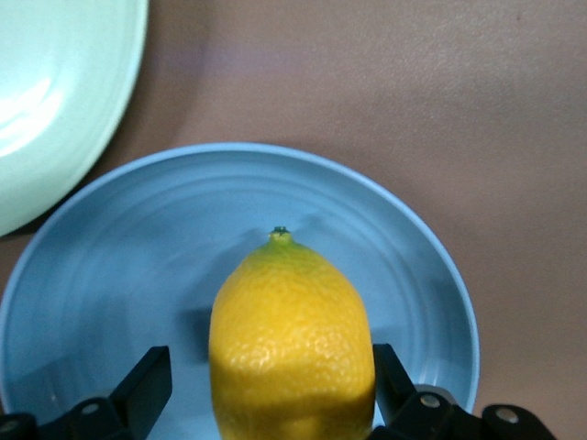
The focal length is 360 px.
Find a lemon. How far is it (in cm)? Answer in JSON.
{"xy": [292, 368], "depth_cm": 10.5}
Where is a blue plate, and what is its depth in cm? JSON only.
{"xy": [119, 277], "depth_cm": 14.9}
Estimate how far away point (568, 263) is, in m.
0.159
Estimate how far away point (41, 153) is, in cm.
13.1
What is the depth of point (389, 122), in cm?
14.5
